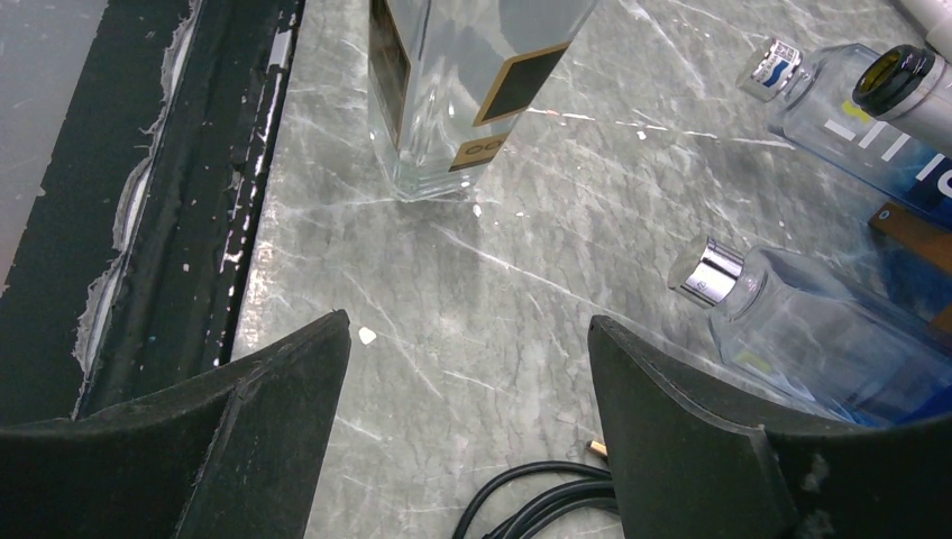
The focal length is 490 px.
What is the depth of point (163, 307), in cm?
27.0
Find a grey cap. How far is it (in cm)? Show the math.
Position in the image: (708, 264)
Opposite edges: (679, 255), (732, 287)
Apparent size = sqrt((732 - 679)**2 + (287 - 255)**2) = 62 px
True size ~ 3.0 cm
Distance from the camera = focal length * true size / apparent size = 490 * 3.0 / 62 = 23.7 cm
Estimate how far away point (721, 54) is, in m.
0.40
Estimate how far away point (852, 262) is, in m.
0.36
